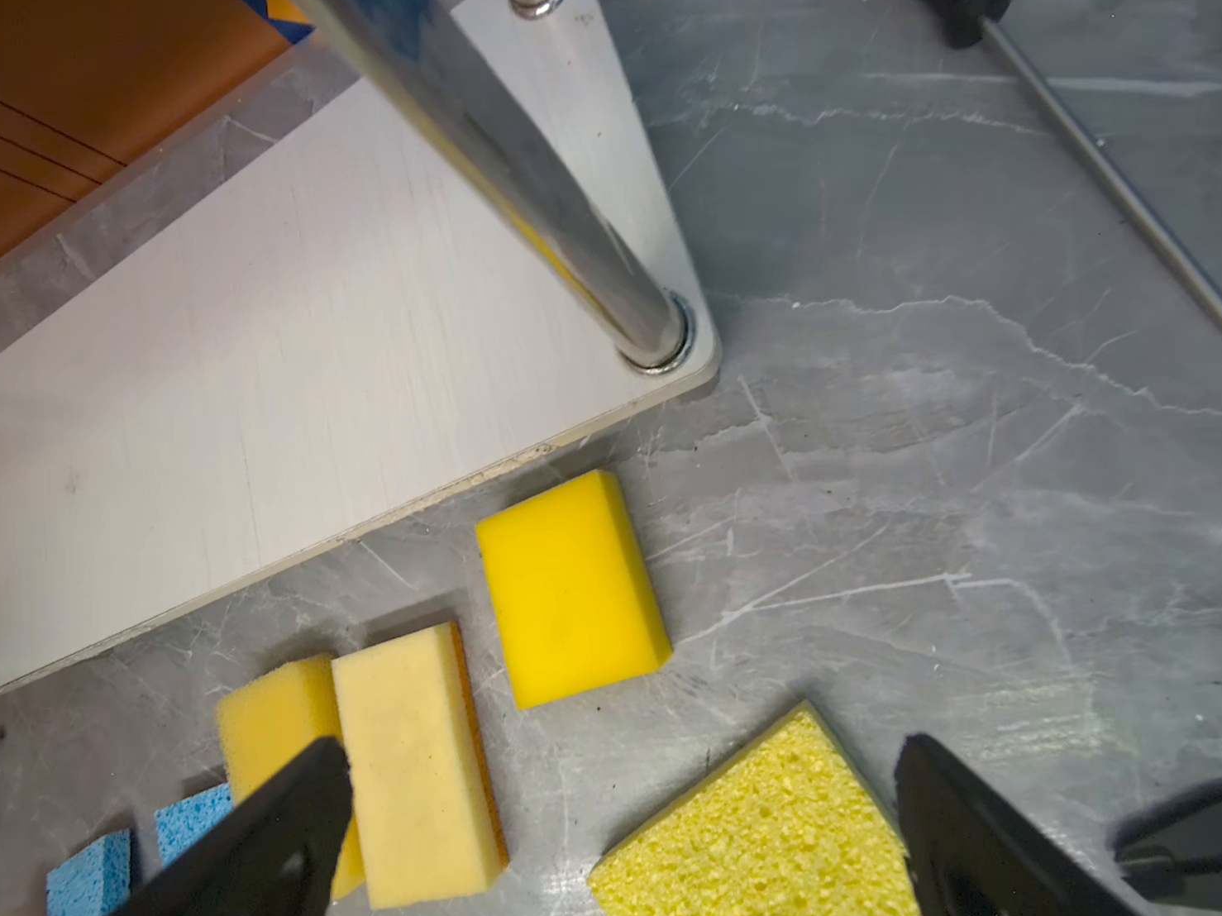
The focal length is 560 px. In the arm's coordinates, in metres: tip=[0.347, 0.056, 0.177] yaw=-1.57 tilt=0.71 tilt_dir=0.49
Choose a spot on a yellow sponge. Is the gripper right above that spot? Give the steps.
Yellow sponge: at (565, 563)
Where the gripper would land: (751, 621)
Offset right in the picture ≈ -0.077 m
Offset up in the picture ≈ 0.024 m
Picture right, in the arm's axes = (cos(yaw), sin(yaw)) = (cos(-1.57), sin(-1.57)) = (0.001, -1.000)
Picture up, in the arm's axes = (-sin(yaw), cos(yaw)) = (1.000, 0.001)
Move = offset right × picture right + offset up × picture up = -0.077 × (0.001, -1.000) + 0.024 × (1.000, 0.001) = (0.024, 0.077) m
Target = tip + move = (0.347, 0.056) + (0.024, 0.077) = (0.371, 0.133) m
Length of the move = √(0.024² + 0.077²) = 0.081 m
Lined up (within 0.02 m)? 0.081 ≥ 0.02, so no
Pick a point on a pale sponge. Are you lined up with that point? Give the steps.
Pale sponge: at (416, 753)
Where the gripper would land: (751, 621)
Offset right in the picture ≈ -0.162 m
Offset up in the picture ≈ -0.065 m
Picture right, in the arm's axes = (cos(yaw), sin(yaw)) = (cos(-1.57), sin(-1.57)) = (0.001, -1.000)
Picture up, in the arm's axes = (-sin(yaw), cos(yaw)) = (1.000, 0.001)
Move = offset right × picture right + offset up × picture up = -0.162 × (0.001, -1.000) + (-0.065) × (1.000, 0.001) = (-0.065, 0.162) m
Target = tip + move = (0.347, 0.056) + (-0.065, 0.162) = (0.282, 0.218) m
Length of the move = √((-0.065)² + 0.162²) = 0.175 m
Lined up (within 0.02 m)? 0.175 ≥ 0.02, so no
